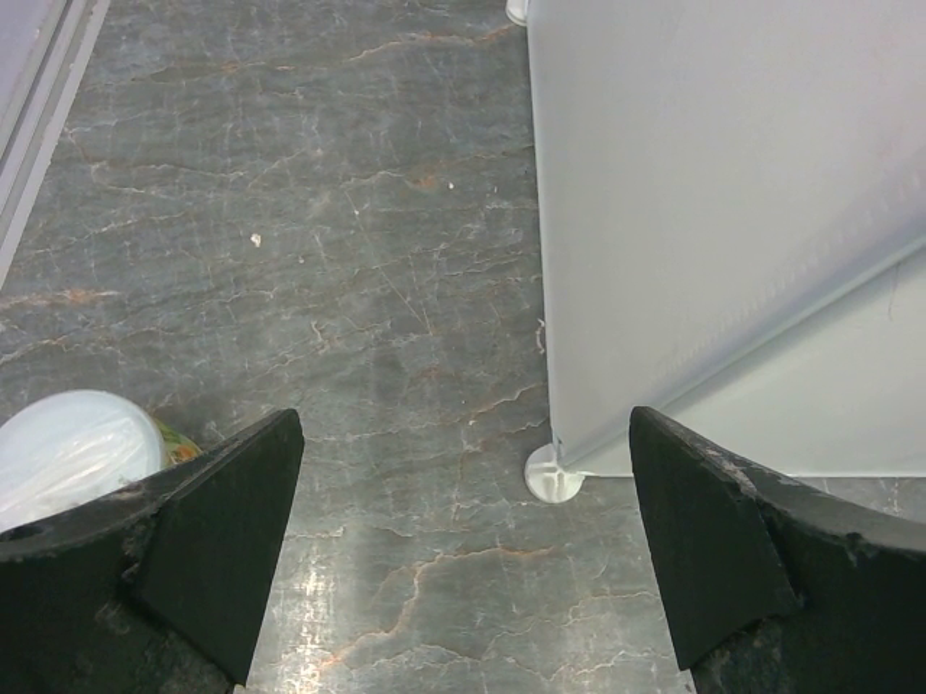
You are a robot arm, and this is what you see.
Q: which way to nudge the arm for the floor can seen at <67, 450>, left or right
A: left
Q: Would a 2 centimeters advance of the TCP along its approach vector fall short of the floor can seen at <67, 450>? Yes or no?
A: yes
